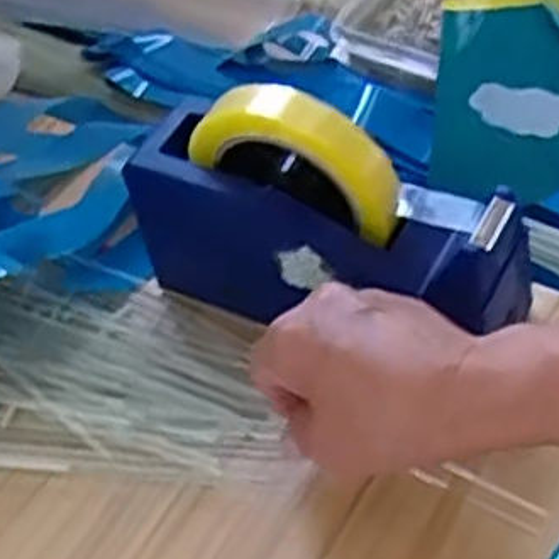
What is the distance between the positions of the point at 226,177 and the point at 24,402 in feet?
0.53

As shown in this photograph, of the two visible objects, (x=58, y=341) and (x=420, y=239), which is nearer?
(x=420, y=239)

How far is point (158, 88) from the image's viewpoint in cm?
75.6

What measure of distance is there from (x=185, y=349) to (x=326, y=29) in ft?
0.96

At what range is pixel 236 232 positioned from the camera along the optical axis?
0.52 metres

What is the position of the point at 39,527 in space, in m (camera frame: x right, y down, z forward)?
(-0.117, 0.122, 0.505)

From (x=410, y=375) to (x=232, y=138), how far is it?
0.556 ft

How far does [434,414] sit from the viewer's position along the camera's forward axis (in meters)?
0.37

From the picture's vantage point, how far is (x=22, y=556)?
0.50 m

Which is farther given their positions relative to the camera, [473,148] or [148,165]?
[473,148]

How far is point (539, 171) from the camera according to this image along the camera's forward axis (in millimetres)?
647

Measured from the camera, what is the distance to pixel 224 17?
0.82m

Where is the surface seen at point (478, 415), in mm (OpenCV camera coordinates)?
(71, 49, 363)

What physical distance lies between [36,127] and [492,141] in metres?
0.30

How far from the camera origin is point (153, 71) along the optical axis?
76.6 centimetres

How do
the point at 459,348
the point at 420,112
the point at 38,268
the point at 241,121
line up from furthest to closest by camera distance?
the point at 420,112
the point at 38,268
the point at 241,121
the point at 459,348

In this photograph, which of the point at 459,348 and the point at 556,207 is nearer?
the point at 459,348

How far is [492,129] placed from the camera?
25.82 inches

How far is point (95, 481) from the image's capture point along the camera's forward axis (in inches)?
20.11

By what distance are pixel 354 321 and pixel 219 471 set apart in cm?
14.0

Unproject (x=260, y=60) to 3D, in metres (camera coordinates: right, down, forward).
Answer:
(-0.014, -0.164, 0.773)

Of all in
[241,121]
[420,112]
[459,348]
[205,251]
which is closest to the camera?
[459,348]

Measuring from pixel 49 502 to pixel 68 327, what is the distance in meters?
0.10
